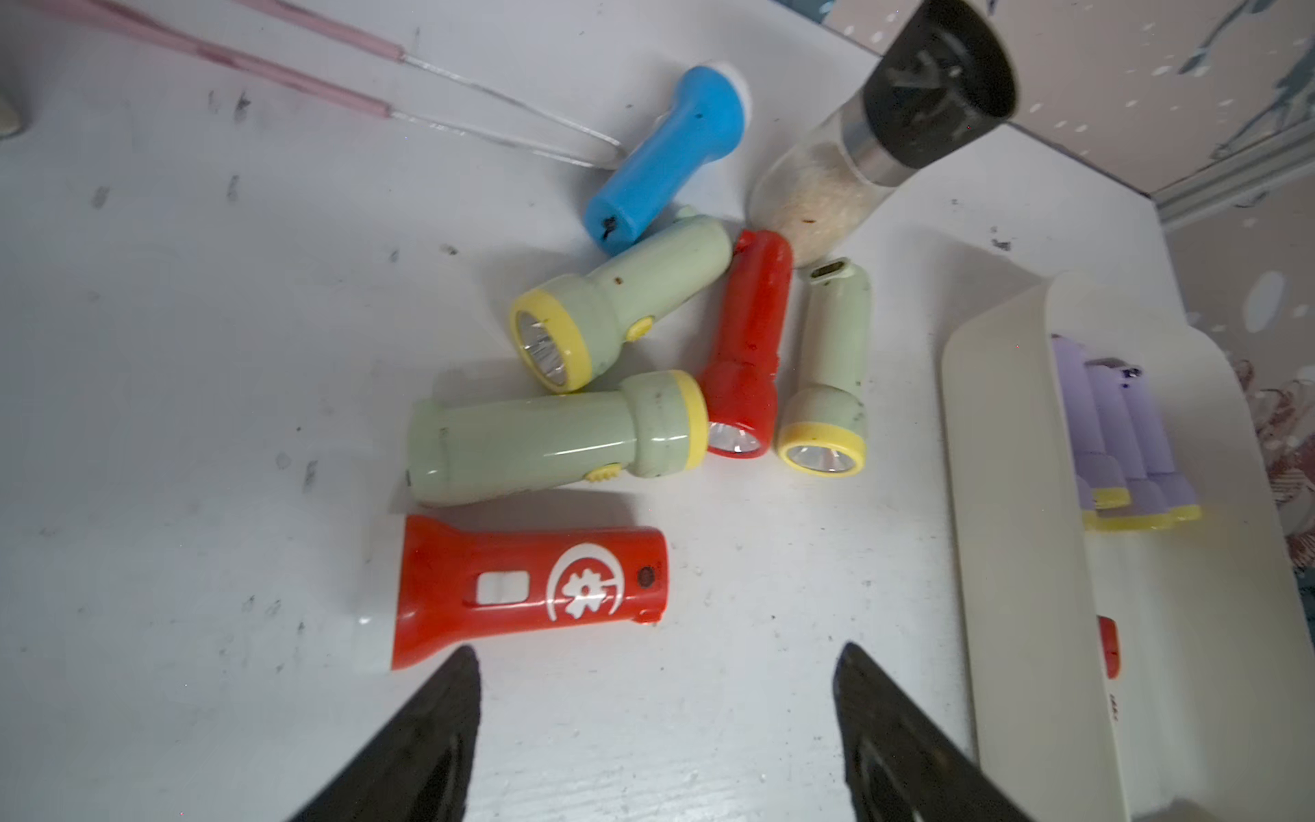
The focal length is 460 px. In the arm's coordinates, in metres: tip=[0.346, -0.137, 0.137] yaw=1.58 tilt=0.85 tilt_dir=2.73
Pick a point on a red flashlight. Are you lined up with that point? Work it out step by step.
Red flashlight: at (746, 329)
Spot straight below the gripper: (555, 610)
Offset right in the picture ≈ 0.090 m
Offset up in the picture ≈ 0.121 m
Picture right, in the arm's axes = (cos(yaw), sin(yaw)) = (cos(1.58), sin(1.58)) = (-0.009, 1.000)
Picture up, in the arm's axes = (-sin(yaw), cos(yaw)) = (-1.000, -0.009)
Move = offset right * picture right + offset up * picture up = 0.090 * (-0.009, 1.000) + 0.121 * (-1.000, -0.009) = (-0.122, 0.089) m
New position = tip + move = (0.346, -0.137) + (-0.122, 0.089) = (0.224, -0.048) m
Distance to move = sqrt((-0.122)^2 + 0.089^2) = 0.151 m
Lined up (within 0.02 m)? 0.151 >= 0.02, so no
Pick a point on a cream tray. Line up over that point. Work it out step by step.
Cream tray: at (1011, 499)
Spot straight below the gripper: (555, 610)
Offset right in the picture ≈ 0.263 m
Offset up in the picture ≈ 0.046 m
Picture right, in the arm's axes = (cos(yaw), sin(yaw)) = (cos(1.58), sin(1.58)) = (-0.009, 1.000)
Picture up, in the arm's axes = (-sin(yaw), cos(yaw)) = (-1.000, -0.009)
Move = offset right * picture right + offset up * picture up = 0.263 * (-0.009, 1.000) + 0.046 * (-1.000, -0.009) = (-0.048, 0.263) m
New position = tip + move = (0.346, -0.137) + (-0.048, 0.263) = (0.298, 0.126) m
Distance to move = sqrt((-0.048)^2 + 0.263^2) = 0.267 m
Lined up already (within 0.02 m)? 0.267 >= 0.02, so no
